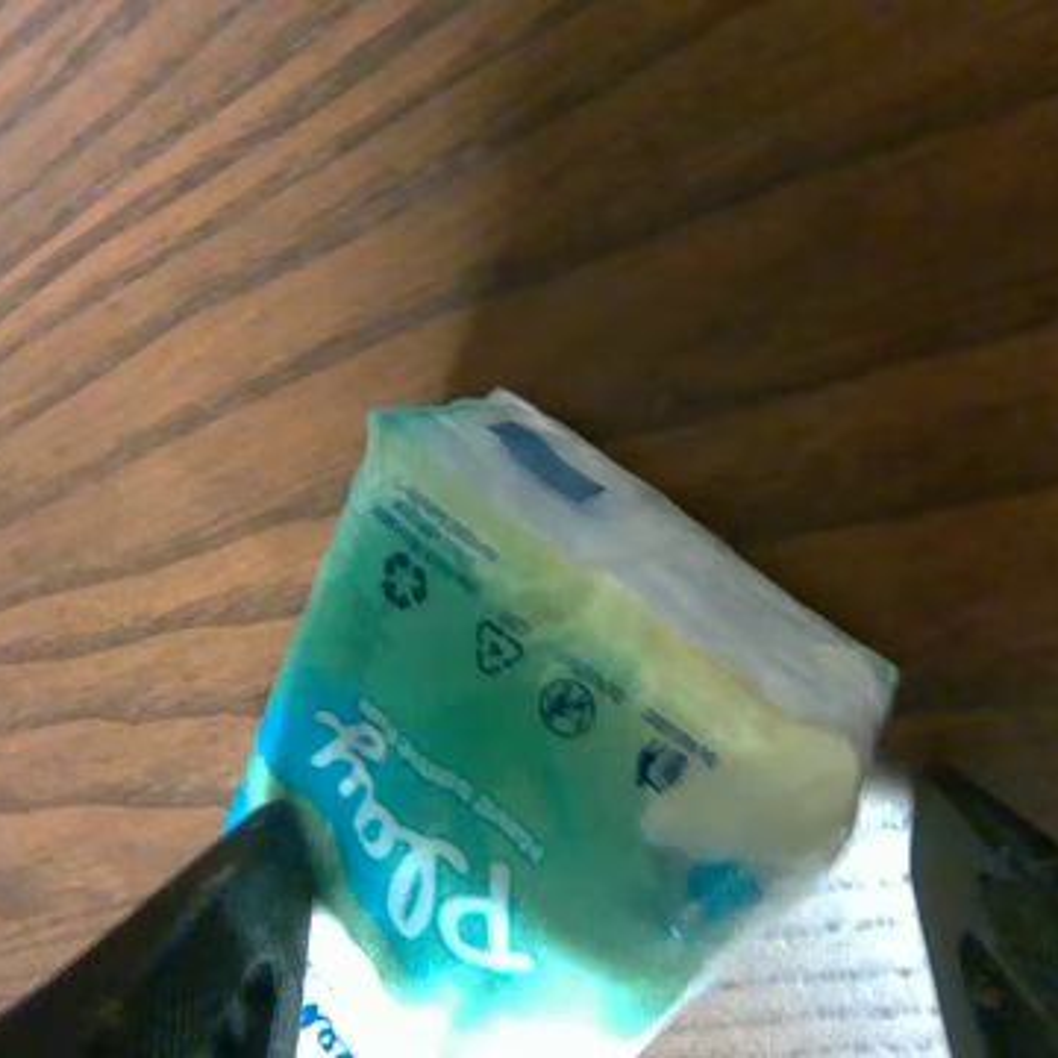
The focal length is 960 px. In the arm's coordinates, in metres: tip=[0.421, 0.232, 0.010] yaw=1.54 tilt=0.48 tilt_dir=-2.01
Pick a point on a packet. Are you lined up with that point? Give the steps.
Packet: at (571, 724)
Where the gripper would land: (583, 874)
Error right in the image ~ 0.005 m
Error up in the image ~ 0.023 m
Image right, in the arm's axes = (cos(yaw), sin(yaw)) = (cos(1.54), sin(1.54)) = (0.031, 1.000)
Image up, in the arm's axes = (-sin(yaw), cos(yaw)) = (-1.000, 0.031)
Move = error right * image right + error up * image up = 0.005 * (0.031, 1.000) + 0.023 * (-1.000, 0.031) = (-0.023, 0.006) m
New position = tip + move = (0.421, 0.232) + (-0.023, 0.006) = (0.398, 0.238) m
Distance to move = sqrt((-0.023)**2 + 0.006**2) = 0.024 m
Lined up (within 0.02 m)? 0.024 >= 0.02, so no
